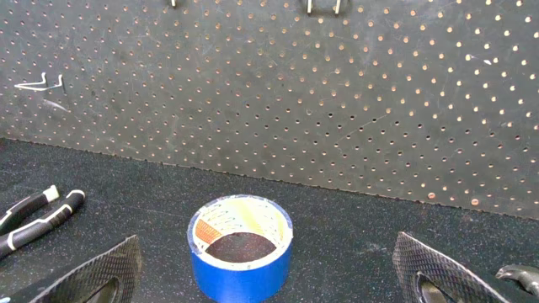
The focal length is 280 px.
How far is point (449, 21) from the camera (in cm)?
26.6
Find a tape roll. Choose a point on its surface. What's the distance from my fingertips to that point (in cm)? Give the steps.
Where the fingertips would meet: pixel (268, 238), depth ≈ 9.9 cm
Tape roll: pixel (248, 281), depth ≈ 22.0 cm
Forward = object depth − fingertip depth = 22.0 − 9.9 = 12.1 cm
Right of the fingertips ≈ -1.6 cm
Down from the fingertips ≈ 7.2 cm
Distance = √(forward² + right² + down²) = √(12.1² + (-1.6)² + 7.2²) = 14.2 cm
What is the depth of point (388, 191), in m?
0.36
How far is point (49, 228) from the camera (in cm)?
28.8
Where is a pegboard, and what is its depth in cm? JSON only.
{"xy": [369, 100], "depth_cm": 31.3}
